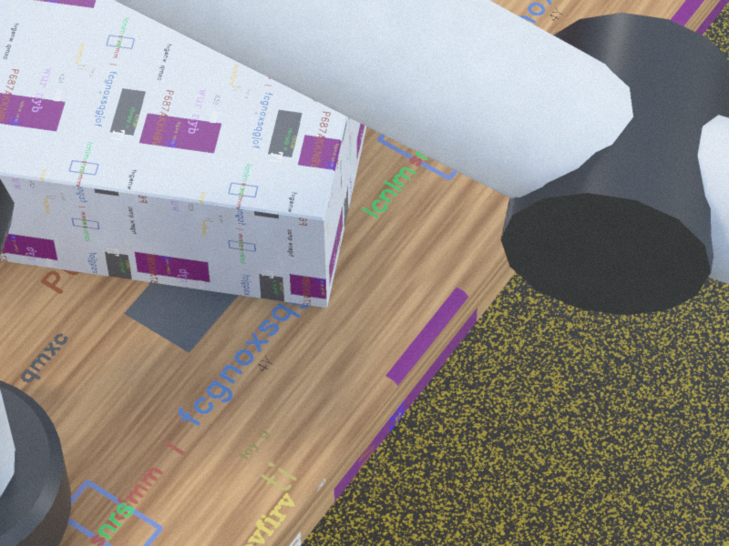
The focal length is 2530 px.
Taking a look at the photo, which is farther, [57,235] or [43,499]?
[57,235]

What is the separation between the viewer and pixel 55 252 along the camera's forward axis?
0.932 meters

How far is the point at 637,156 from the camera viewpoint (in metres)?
0.671

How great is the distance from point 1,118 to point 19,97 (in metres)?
0.011

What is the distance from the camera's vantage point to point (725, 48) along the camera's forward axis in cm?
194.0

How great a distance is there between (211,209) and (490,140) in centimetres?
24.7

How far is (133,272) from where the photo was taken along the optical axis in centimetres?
93.4

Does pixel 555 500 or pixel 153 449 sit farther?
pixel 555 500

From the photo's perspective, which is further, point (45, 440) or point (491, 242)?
point (491, 242)

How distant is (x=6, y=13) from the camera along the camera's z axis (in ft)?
3.066

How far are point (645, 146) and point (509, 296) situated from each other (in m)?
1.146

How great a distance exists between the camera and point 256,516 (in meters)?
0.884

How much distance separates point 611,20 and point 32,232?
29.9 centimetres

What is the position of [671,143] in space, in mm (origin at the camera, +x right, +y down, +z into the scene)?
(82, -35, 677)

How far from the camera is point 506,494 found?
1.728 meters

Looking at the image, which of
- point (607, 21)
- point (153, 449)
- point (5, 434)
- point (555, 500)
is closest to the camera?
point (607, 21)

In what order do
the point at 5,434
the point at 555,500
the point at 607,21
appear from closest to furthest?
the point at 607,21
the point at 5,434
the point at 555,500

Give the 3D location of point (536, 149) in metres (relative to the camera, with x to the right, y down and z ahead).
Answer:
(0.045, -0.032, 0.664)

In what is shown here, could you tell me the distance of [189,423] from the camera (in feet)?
2.969

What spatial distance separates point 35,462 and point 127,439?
5.3 centimetres

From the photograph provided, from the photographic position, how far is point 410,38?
2.082 ft

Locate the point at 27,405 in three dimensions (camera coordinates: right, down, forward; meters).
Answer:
(-0.116, 0.046, 0.869)

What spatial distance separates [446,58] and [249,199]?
255mm
